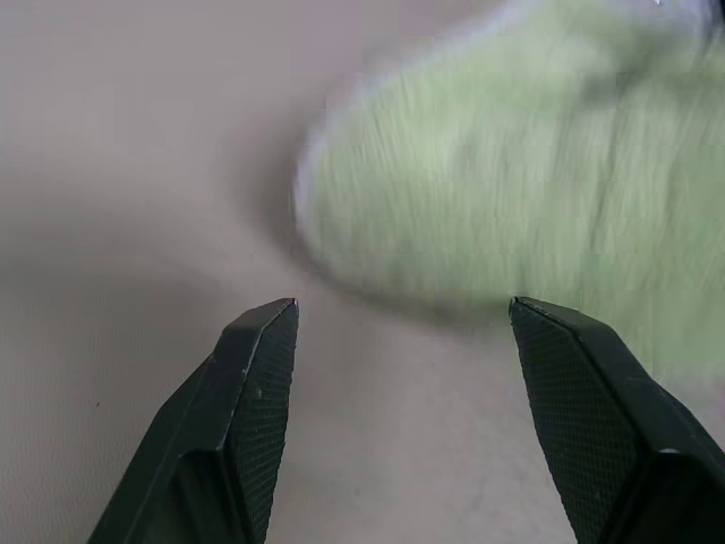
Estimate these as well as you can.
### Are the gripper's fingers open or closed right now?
They are open, with a wide gap between them.

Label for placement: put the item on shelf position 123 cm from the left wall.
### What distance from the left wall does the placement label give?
The label says 123 cm from the left wall.

### What distance is there between the towel at pixel (509, 193) and the surface at (454, 419)? I need it in centimetres.
7 cm.

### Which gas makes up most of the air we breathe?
Nitrogen

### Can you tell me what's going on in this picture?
Two dark gripper fingers reach over a plain, pale surface toward a blurry, light green, fuzzy-looking piece of fabric.

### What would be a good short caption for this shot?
Gripper nearing soft green fabric

### Between the surface at (538, 320) and the surface at (408, 351), how far is it? I need it in centimetres.
6 cm.

